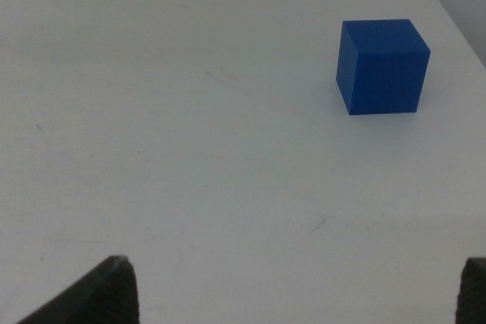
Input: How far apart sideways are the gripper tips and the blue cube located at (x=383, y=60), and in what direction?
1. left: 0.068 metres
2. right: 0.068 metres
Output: 2.
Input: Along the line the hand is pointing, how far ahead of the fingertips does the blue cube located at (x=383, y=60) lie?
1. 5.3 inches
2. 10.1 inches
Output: 2.
